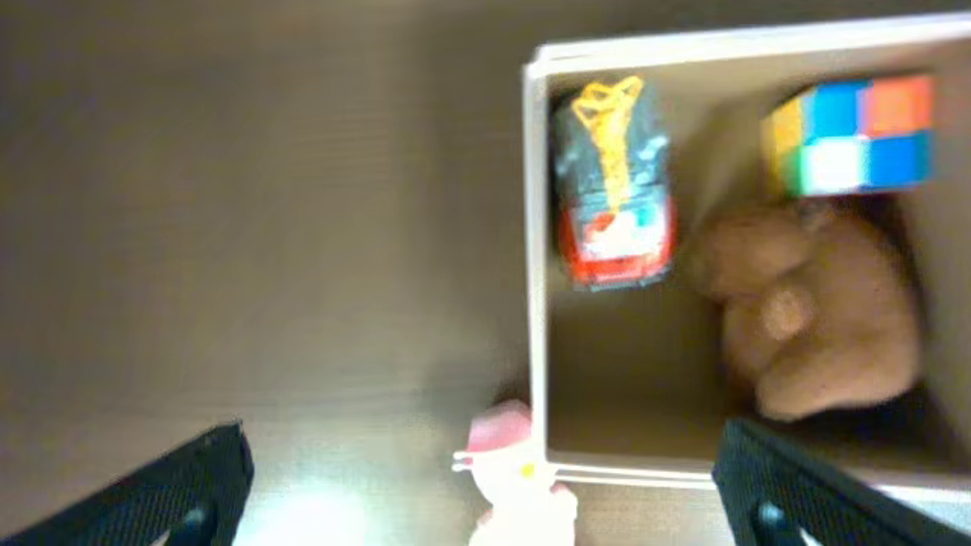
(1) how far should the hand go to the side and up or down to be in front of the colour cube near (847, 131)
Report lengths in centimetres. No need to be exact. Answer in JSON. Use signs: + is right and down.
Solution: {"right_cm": 17, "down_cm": -3}
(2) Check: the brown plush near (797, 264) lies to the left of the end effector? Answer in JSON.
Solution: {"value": false}
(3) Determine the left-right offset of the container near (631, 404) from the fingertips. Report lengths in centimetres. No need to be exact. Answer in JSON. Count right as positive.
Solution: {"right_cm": 9}
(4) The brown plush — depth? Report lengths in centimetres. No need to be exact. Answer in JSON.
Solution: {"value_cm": 23}
